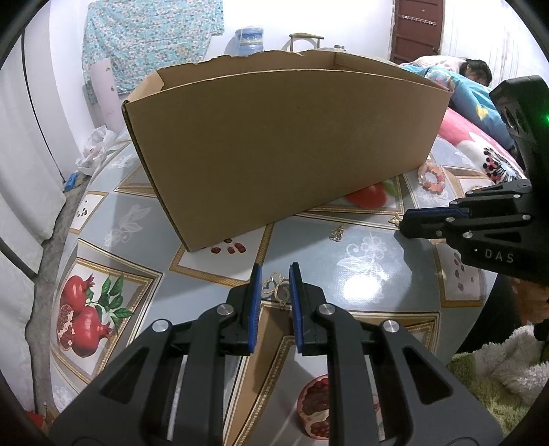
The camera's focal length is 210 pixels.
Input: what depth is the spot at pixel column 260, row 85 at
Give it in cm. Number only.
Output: 8.2
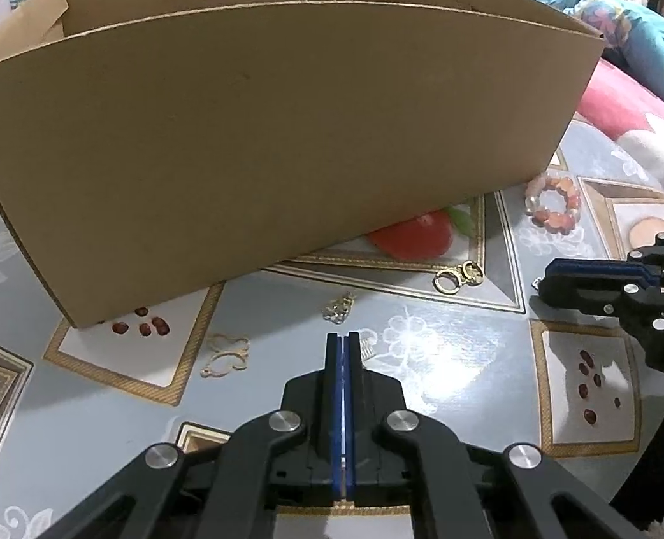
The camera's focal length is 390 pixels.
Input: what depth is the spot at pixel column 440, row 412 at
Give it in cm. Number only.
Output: 13.6
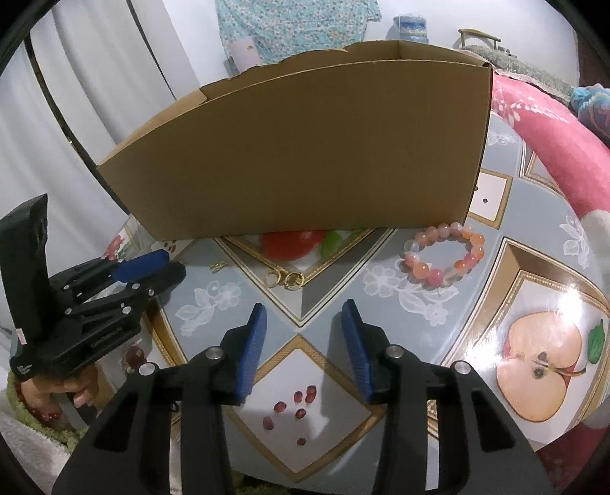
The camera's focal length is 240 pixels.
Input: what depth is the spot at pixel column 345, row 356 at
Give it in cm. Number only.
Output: 11.3
